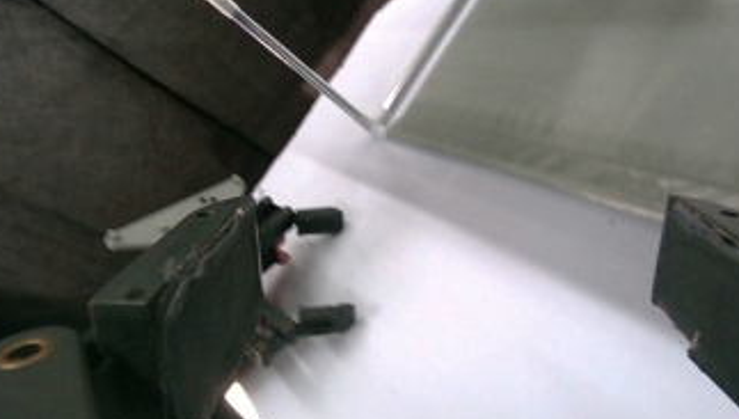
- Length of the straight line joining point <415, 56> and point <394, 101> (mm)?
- 51mm
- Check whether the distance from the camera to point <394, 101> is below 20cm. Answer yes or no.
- no
